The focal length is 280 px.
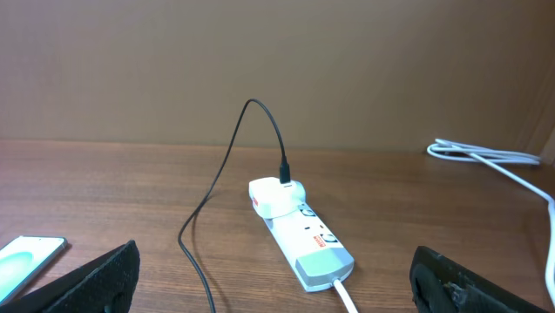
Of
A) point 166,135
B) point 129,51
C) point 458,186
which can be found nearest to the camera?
point 458,186

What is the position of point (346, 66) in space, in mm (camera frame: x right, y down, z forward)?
(138, -179, 564)

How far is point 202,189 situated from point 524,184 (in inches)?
22.66

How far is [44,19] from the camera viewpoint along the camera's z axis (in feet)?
1.802

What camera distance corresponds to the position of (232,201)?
1.479ft

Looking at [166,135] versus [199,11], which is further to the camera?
[166,135]

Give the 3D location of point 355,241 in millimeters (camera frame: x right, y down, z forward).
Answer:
(103, 112, 375)

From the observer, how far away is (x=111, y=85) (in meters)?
0.601

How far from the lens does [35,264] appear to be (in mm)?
316

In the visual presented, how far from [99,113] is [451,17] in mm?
749

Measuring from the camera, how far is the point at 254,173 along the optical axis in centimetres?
53.7

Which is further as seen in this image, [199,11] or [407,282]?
[199,11]

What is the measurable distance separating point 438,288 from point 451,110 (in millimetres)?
619

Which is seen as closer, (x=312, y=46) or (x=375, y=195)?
(x=375, y=195)

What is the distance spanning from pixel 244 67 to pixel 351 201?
336 millimetres

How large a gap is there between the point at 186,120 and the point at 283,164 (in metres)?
0.335

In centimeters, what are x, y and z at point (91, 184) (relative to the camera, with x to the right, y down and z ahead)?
(-32.5, 4.9, 48.9)

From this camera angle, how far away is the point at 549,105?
57.4cm

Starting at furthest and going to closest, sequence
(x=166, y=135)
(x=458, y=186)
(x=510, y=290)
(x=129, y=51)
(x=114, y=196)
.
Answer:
(x=166, y=135), (x=129, y=51), (x=458, y=186), (x=114, y=196), (x=510, y=290)

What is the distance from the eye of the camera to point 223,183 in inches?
19.73

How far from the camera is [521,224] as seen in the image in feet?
1.358

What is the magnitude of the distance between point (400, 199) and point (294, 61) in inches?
12.78

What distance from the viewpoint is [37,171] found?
52.7cm
